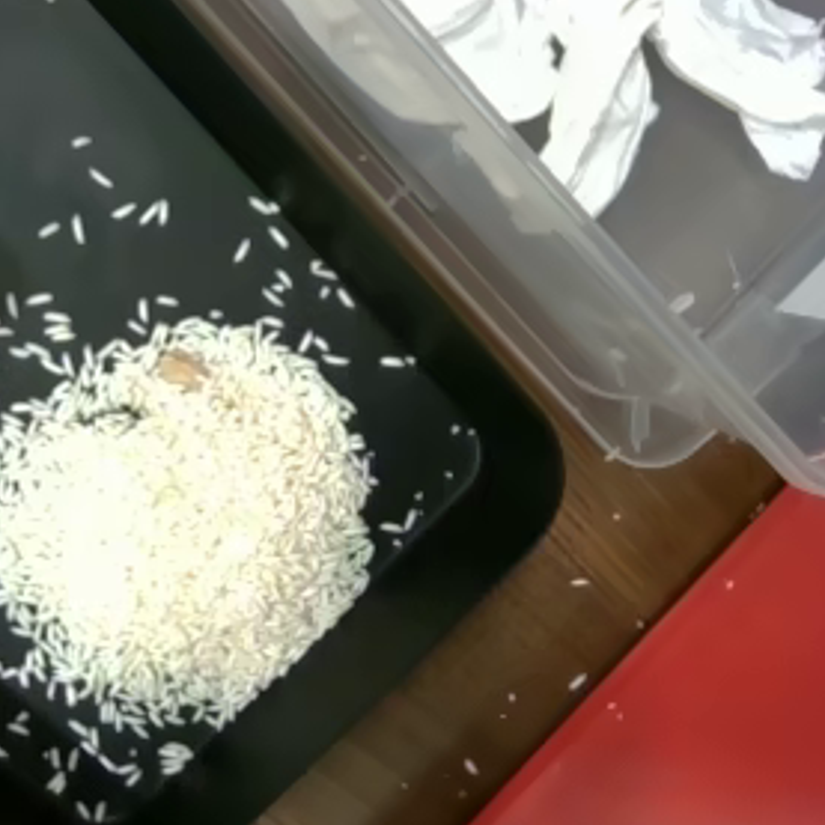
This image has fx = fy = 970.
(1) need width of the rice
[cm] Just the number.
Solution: 10.9
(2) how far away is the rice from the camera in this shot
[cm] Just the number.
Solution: 27.1
